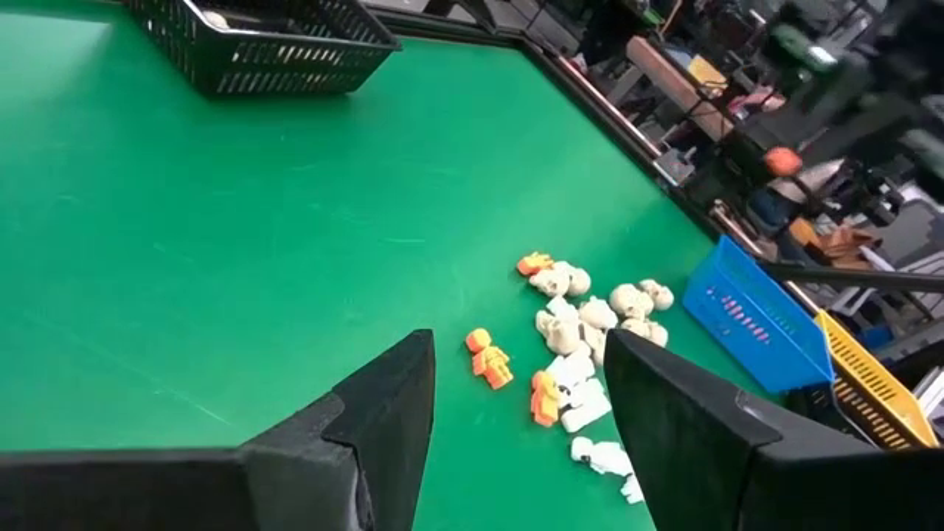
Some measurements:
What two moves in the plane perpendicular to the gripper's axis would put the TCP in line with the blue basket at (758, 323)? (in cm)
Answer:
right: 25.5; down: 14.9
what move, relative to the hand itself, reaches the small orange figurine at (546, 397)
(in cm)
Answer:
right: 2.9; down: 10.6; forward: 13.0
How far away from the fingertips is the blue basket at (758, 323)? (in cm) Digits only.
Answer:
42.4
